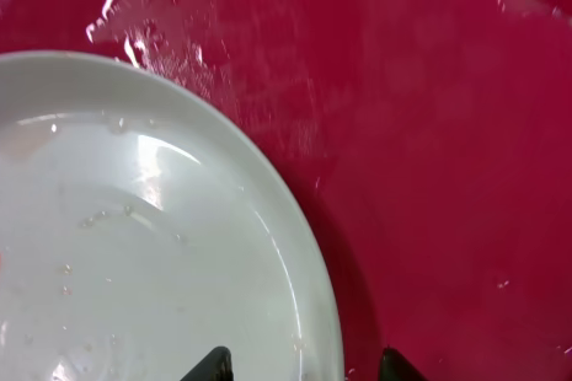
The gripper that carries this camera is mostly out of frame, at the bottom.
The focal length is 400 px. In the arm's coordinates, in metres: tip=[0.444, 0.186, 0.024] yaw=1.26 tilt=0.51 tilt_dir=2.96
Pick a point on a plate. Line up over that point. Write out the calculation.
Plate: pixel (100, 246)
Spot straight below the gripper: (310, 342)
Offset right in the image ≈ -0.069 m
Offset up in the image ≈ 0.027 m
Image right, in the arm's axes = (cos(yaw), sin(yaw)) = (cos(1.26), sin(1.26)) = (0.306, 0.952)
Image up, in the arm's axes = (-sin(yaw), cos(yaw)) = (-0.952, 0.306)
Move = offset right × image right + offset up × image up = -0.069 × (0.306, 0.952) + 0.027 × (-0.952, 0.306) = (-0.047, -0.057) m
Target = tip + move = (0.444, 0.186) + (-0.047, -0.057) = (0.397, 0.129) m
Distance to move = √((-0.047)² + (-0.057)²) = 0.074 m
Lined up before moving (within 0.02 m)? 0.074 ≥ 0.02, so no
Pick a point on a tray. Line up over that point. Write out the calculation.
Tray: pixel (506, 184)
Spot straight below the gripper: (310, 342)
Offset right in the image ≈ 0.059 m
Offset up in the image ≈ 0.047 m
Image right, in the arm's axes = (cos(yaw), sin(yaw)) = (cos(1.26), sin(1.26)) = (0.306, 0.952)
Image up, in the arm's axes = (-sin(yaw), cos(yaw)) = (-0.952, 0.306)
Move = offset right × image right + offset up × image up = 0.059 × (0.306, 0.952) + 0.047 × (-0.952, 0.306) = (-0.027, 0.071) m
Target = tip + move = (0.444, 0.186) + (-0.027, 0.071) = (0.417, 0.257) m
Distance to move = √((-0.027)² + 0.071²) = 0.076 m
Lined up before moving (within 0.02 m)? 0.076 ≥ 0.02, so no
